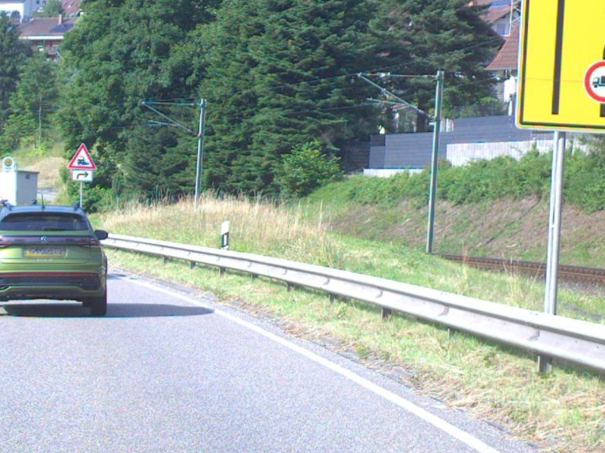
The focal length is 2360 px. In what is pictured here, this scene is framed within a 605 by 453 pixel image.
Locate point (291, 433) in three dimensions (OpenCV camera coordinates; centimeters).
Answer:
(-8, 138, 1574)

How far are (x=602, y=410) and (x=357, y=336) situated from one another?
10133 mm

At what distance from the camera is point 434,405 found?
1784 centimetres

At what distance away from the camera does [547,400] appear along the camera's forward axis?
16441 mm

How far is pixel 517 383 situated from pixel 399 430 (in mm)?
2243

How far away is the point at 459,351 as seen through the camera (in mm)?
21023

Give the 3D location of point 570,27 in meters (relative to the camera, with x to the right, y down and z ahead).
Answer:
(2.33, -1.72, 20.57)

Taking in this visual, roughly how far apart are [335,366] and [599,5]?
4174 millimetres

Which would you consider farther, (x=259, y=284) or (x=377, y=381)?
(x=259, y=284)

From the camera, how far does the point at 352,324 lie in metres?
26.4

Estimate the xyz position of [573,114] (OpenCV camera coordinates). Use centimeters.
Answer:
(235, -97, 2057)

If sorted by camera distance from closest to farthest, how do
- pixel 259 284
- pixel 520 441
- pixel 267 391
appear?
pixel 520 441
pixel 267 391
pixel 259 284

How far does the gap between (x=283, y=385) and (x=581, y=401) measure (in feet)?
13.6

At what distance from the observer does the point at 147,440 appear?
15114 millimetres

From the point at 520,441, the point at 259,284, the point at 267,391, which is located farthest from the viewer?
the point at 259,284

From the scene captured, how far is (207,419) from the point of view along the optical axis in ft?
54.4

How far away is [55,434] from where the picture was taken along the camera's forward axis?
15.5 meters

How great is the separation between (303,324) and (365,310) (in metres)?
1.34

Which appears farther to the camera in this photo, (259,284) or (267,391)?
(259,284)

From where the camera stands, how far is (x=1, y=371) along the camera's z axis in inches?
830

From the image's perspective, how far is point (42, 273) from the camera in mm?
30281

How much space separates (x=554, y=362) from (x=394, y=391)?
1344 mm
